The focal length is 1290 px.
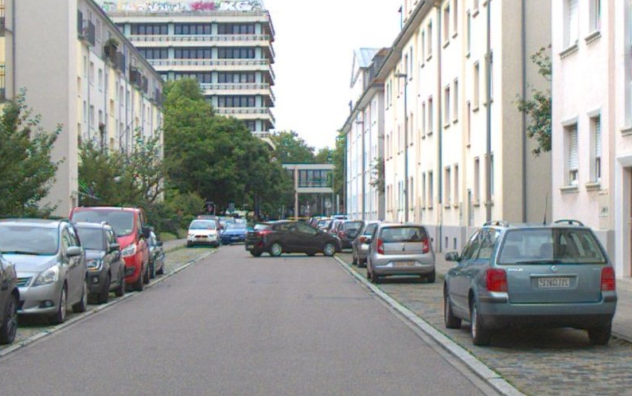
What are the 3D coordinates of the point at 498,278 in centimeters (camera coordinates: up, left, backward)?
(-92, -218, -1531)

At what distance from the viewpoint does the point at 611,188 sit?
26.4 meters

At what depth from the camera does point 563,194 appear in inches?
1212

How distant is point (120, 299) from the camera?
2748 cm

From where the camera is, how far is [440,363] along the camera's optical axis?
14.0 m

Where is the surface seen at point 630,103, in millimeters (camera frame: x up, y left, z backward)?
(1795, -6304, -25805)

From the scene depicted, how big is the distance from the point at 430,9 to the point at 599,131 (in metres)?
28.7

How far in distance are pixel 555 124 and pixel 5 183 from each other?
637 inches

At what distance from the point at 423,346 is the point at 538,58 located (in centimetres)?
2396

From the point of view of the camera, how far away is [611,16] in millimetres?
26472

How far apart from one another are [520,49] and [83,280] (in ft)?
63.7

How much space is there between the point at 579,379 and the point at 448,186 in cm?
4003

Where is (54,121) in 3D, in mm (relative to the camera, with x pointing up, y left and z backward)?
(2976, 10674, -52629)

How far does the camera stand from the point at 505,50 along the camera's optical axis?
3847cm

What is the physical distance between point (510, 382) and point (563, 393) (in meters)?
0.99

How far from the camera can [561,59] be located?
3104 centimetres

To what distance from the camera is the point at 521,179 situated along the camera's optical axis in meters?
38.4

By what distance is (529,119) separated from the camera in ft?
126
